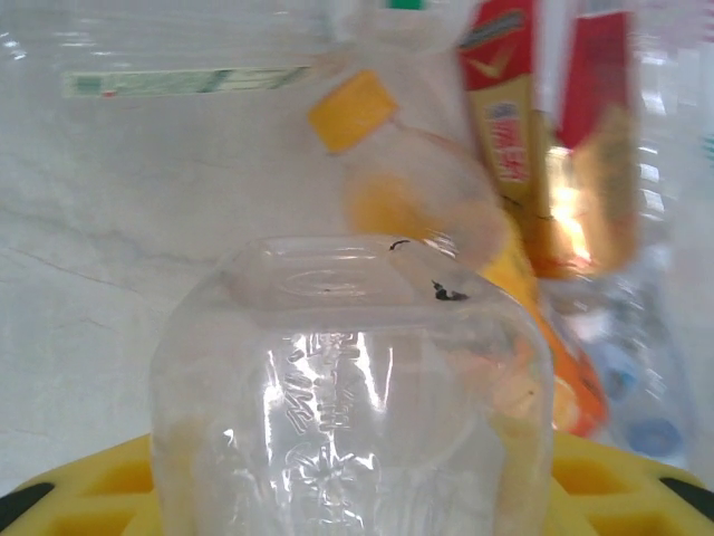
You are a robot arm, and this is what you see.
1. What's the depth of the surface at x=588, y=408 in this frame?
The surface at x=588, y=408 sits about 209 mm away.
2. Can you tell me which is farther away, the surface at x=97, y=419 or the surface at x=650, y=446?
I think the surface at x=650, y=446.
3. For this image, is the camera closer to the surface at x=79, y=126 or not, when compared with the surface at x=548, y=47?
Yes.
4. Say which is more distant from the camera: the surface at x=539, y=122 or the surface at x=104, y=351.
The surface at x=539, y=122.
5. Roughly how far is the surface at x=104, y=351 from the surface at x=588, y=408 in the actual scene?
Around 213 mm, point to point.
